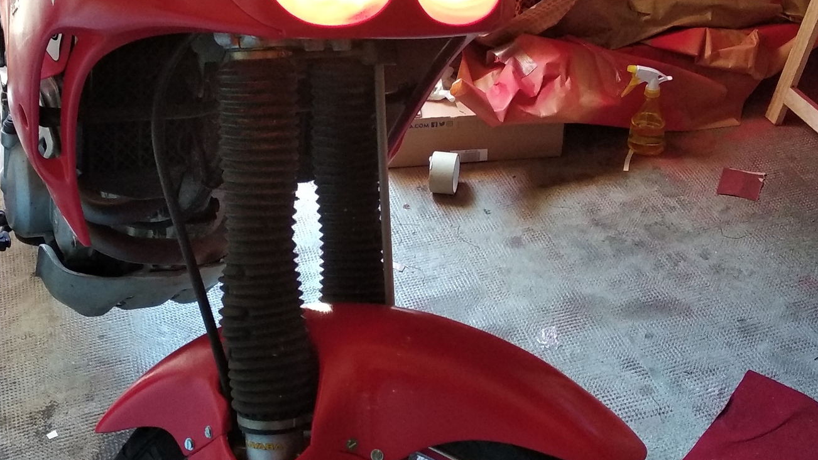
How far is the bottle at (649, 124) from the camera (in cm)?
230.6
